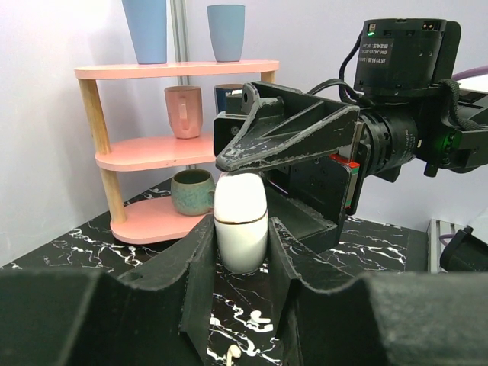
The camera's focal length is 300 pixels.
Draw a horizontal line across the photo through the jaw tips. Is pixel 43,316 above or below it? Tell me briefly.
In the photo, pixel 43,316 is below the jaw tips.
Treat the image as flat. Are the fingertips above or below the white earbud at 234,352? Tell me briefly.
The fingertips appear above the white earbud at 234,352 in the image.
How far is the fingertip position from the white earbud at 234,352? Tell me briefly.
34.2cm from the fingertips.
